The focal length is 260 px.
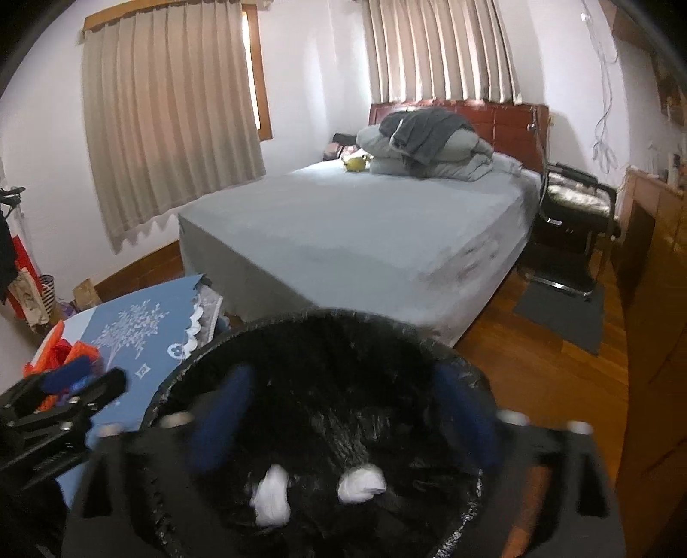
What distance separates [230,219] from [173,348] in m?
0.803

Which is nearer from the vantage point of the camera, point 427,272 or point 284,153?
point 427,272

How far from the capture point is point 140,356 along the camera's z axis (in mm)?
309

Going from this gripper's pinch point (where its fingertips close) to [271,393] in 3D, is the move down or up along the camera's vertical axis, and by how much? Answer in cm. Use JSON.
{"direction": "down", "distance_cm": 9.4}

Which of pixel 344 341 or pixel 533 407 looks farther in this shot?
pixel 533 407

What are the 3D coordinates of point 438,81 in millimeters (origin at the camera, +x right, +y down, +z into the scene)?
(825, -1856, 1651)

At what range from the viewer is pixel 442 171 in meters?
1.195

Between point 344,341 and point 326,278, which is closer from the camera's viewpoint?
point 344,341

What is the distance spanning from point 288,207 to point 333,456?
0.912 meters

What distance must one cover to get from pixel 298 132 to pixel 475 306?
2585mm

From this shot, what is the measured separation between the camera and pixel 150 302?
0.436 metres

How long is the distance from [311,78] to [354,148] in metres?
1.041

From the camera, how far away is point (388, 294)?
1.570 feet

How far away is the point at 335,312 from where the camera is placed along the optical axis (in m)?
0.316

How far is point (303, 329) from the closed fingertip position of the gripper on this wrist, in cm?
19.6

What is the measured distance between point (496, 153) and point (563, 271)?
960 mm

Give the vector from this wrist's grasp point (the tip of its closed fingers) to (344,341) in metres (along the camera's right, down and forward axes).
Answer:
(-0.001, 0.022, 0.186)

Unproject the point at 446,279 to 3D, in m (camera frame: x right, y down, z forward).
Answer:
(0.240, -0.031, 0.592)

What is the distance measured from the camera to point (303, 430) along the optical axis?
326mm

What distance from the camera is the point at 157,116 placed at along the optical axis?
1352mm

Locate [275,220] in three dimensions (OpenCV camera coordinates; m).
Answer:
(-0.239, -0.252, 0.876)

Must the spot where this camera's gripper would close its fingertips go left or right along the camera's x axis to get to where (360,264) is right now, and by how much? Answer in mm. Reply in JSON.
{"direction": "right", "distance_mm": 31}

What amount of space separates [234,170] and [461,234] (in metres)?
2.130

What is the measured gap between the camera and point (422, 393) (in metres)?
0.256

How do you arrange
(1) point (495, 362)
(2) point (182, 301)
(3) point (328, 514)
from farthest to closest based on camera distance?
(1) point (495, 362)
(2) point (182, 301)
(3) point (328, 514)

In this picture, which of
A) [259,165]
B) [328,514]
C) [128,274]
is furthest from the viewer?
[259,165]

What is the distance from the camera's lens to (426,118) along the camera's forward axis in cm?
107.5
